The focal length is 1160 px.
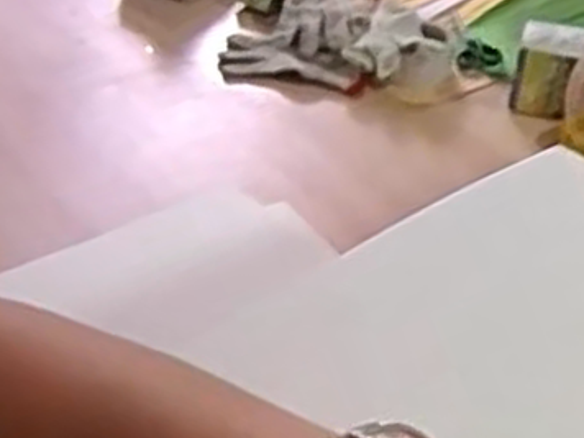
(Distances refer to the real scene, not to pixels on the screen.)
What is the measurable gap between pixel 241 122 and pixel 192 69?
112 mm

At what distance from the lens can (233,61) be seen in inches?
52.41

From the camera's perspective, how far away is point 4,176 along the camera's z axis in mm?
1306

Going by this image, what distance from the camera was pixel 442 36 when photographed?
128.7 cm

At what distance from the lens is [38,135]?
1308 mm

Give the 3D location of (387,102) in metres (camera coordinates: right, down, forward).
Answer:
(0.107, -0.130, 1.301)

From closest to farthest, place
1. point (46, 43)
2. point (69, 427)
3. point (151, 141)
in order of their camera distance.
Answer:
point (69, 427), point (151, 141), point (46, 43)

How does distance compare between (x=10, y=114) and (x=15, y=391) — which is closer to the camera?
(x=15, y=391)

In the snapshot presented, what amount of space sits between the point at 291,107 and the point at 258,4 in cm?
22.3

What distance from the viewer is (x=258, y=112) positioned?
1277mm

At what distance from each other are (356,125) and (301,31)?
161 mm

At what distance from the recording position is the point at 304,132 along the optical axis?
125.6cm

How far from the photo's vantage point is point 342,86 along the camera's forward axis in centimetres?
129.8

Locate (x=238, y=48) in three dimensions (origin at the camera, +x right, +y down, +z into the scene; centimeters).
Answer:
(-6.2, -19.8, 135.1)

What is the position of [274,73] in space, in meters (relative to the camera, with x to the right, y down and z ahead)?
(-0.020, -0.165, 1.317)

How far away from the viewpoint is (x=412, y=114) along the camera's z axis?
50.99 inches

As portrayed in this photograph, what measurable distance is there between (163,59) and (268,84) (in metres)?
0.132

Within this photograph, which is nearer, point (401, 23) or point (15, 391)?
point (15, 391)

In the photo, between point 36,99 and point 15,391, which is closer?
point 15,391

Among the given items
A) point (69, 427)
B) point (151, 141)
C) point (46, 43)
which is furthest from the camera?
point (46, 43)

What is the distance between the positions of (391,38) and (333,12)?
0.101 meters

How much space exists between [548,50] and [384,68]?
17.6 cm

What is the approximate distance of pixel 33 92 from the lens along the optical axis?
4.294 ft
